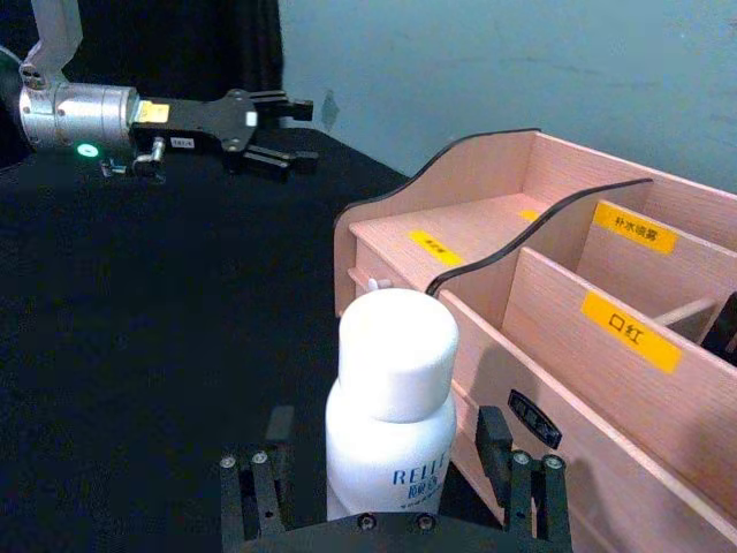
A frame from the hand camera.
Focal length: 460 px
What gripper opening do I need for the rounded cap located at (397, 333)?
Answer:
1.4 in
